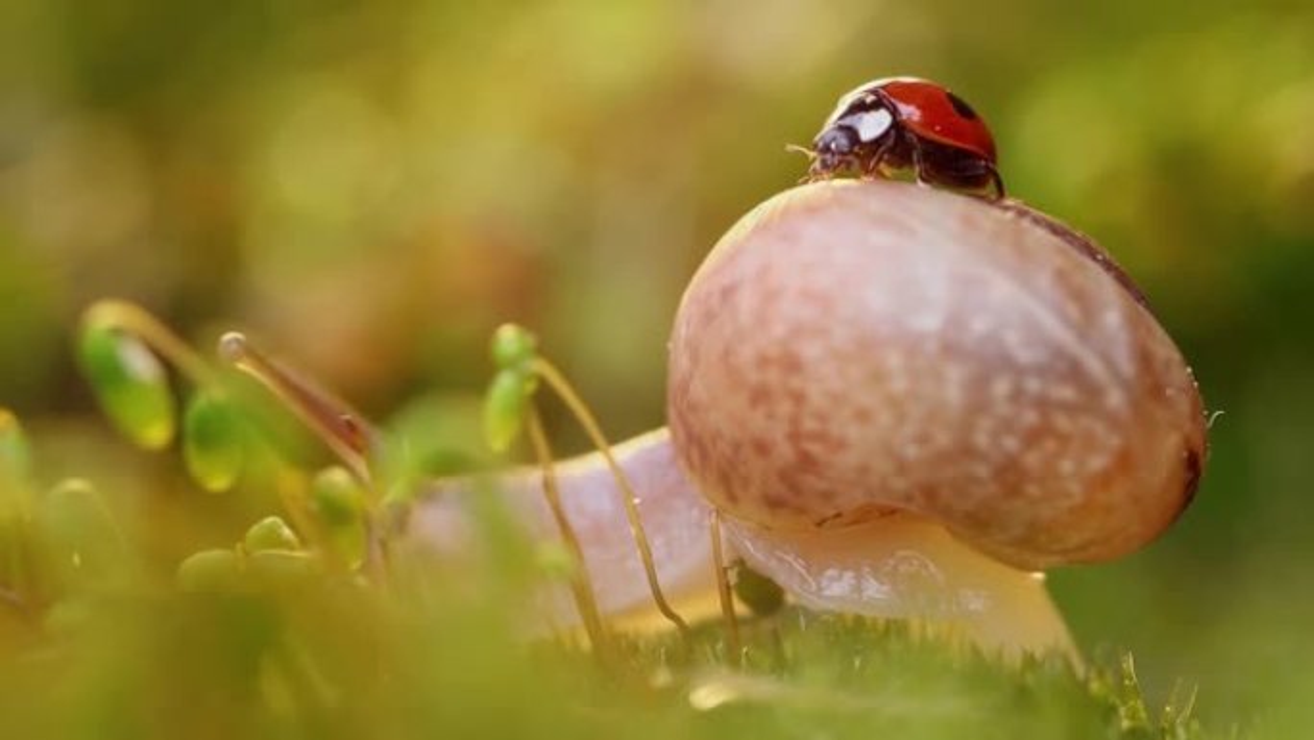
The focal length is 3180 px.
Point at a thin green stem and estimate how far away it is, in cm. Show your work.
Pixel: (621, 483)
Edge pixels: (540, 358), (686, 635)
Span in pixels = sqrt((686 - 540)^2 + (635 - 358)^2) = 313 px
Physical span: about 1.1 cm
Depth = focal length * physical span / span in pixels = 3180 * 1.1 / 313 = 11.2 cm
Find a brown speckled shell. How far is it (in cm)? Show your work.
Pixel: (930, 377)
Edge pixels: (677, 320), (1203, 443)
Span in pixels = sqrt((1203 - 677)^2 + (443 - 320)^2) = 540 px
Physical span: about 1.9 cm
Depth = focal length * physical span / span in pixels = 3180 * 1.9 / 540 = 11.2 cm
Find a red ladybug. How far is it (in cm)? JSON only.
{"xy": [907, 137], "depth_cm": 12.3}
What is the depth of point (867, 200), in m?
0.11
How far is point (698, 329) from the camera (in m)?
0.12
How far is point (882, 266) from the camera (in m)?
0.11
